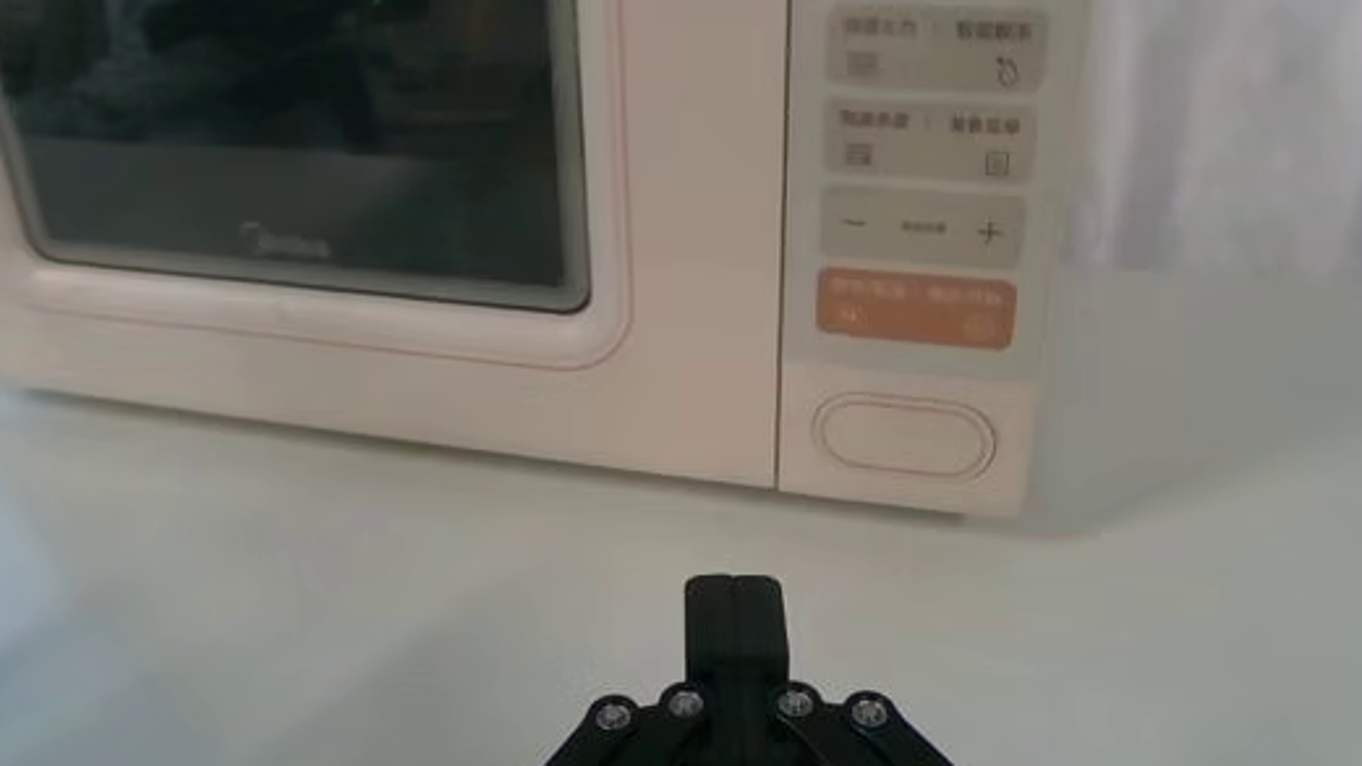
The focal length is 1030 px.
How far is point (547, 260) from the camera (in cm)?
33.9
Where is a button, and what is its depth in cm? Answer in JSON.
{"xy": [908, 435], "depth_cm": 32.8}
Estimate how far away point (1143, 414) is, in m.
0.415
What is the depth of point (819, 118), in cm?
29.2
